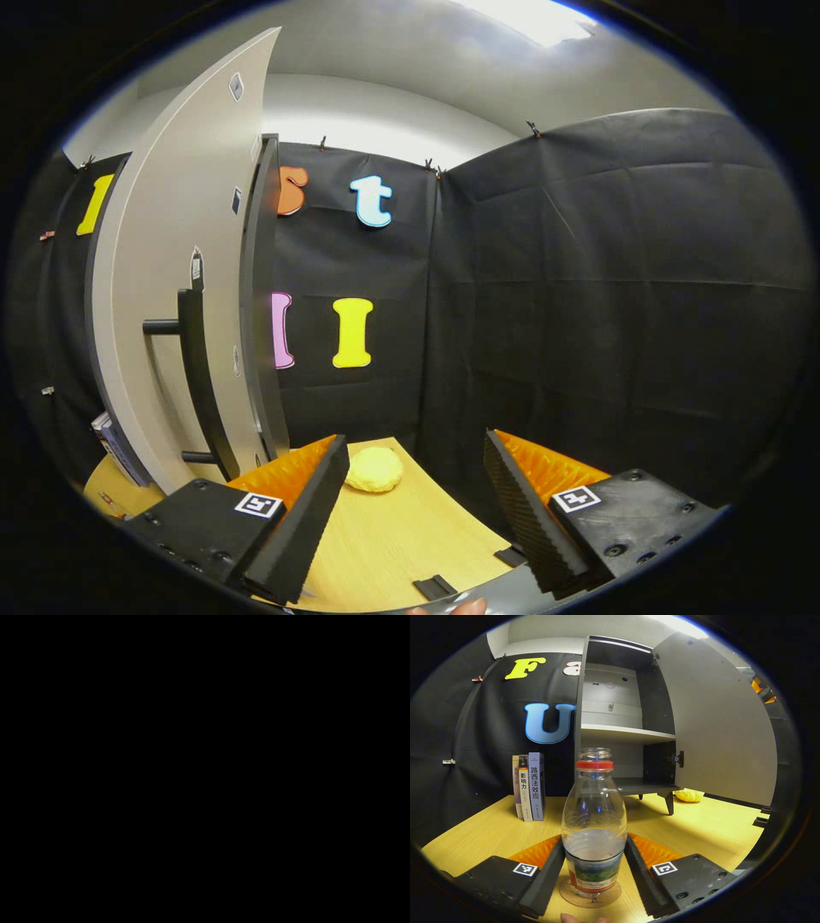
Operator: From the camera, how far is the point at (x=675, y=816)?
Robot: 494 millimetres
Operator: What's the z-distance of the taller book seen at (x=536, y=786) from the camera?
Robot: 379 millimetres
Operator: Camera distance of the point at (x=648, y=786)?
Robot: 460 millimetres
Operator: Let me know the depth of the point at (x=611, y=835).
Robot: 95 millimetres
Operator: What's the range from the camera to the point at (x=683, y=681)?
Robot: 371 millimetres
